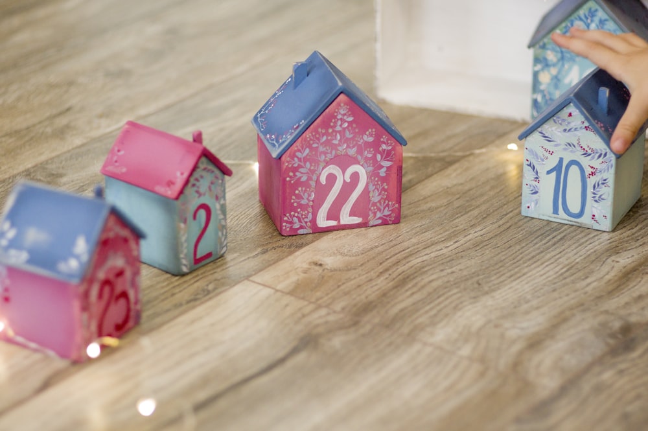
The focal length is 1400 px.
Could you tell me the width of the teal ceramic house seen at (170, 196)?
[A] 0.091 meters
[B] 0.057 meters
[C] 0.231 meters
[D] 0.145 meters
B
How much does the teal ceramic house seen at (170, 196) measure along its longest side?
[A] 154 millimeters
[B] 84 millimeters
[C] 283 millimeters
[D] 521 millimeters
B
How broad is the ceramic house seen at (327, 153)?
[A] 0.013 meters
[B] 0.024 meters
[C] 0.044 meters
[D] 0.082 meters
D
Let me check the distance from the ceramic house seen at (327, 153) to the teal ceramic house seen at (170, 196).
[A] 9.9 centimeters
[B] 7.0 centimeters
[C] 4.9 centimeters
A
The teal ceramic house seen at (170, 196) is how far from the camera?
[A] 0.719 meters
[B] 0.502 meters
A
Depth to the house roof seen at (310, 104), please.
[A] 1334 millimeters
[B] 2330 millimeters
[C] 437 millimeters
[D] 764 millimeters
D
